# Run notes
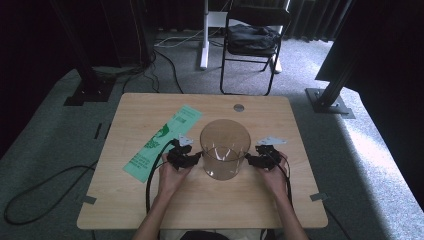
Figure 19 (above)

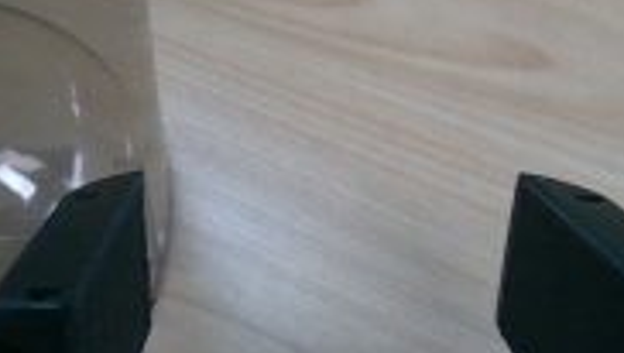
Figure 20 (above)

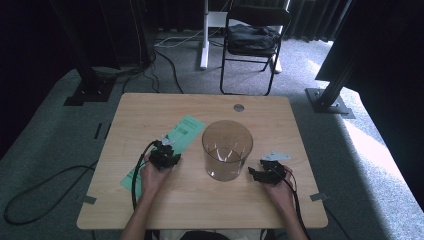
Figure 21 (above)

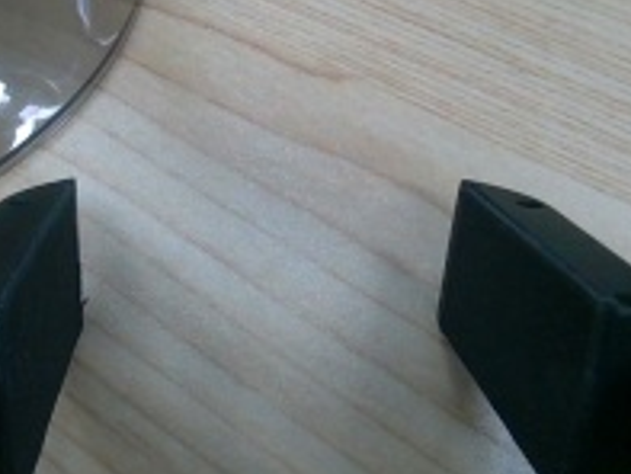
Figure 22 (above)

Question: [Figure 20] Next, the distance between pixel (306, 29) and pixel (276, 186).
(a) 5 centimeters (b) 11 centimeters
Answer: a

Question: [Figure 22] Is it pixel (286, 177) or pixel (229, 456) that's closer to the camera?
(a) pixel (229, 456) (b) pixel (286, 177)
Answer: a

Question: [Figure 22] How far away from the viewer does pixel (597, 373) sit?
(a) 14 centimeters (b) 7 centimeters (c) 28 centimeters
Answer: b

